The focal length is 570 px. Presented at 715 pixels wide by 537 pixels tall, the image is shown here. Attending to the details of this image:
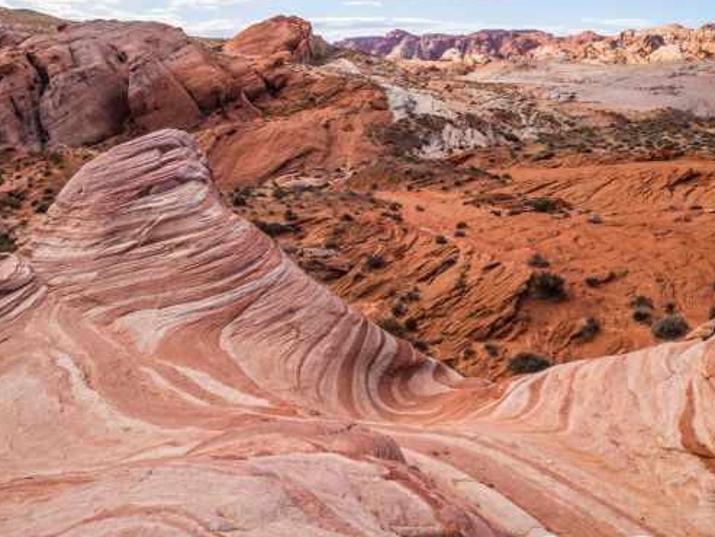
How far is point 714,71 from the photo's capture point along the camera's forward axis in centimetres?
6280

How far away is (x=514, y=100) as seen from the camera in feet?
159

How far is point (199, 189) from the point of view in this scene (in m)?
9.39

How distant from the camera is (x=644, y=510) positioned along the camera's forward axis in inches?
203

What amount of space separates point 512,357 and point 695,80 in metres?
63.1

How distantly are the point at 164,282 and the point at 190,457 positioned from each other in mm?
4376

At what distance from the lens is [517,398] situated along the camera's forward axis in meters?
7.85

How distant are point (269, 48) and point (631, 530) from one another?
51.4 m

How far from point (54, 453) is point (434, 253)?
13596mm

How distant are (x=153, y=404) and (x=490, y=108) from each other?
1679 inches

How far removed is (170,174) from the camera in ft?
30.2

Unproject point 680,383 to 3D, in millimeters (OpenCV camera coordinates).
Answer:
(3505, 1249, 6140)

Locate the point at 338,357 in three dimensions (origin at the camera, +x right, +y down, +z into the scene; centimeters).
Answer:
(-28, 134, 867)

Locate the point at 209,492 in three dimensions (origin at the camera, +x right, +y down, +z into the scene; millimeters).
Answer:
(-835, 1267, 3284)

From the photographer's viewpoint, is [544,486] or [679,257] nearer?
[544,486]

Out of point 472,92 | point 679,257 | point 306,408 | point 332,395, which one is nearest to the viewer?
point 306,408

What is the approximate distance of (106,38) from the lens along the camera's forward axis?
39.8 meters

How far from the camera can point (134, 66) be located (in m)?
37.0

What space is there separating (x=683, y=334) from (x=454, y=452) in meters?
8.35

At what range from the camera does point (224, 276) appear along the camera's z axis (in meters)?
8.49

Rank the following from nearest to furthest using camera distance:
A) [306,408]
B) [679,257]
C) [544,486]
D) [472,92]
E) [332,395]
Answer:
[544,486] → [306,408] → [332,395] → [679,257] → [472,92]

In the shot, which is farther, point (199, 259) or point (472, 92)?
point (472, 92)
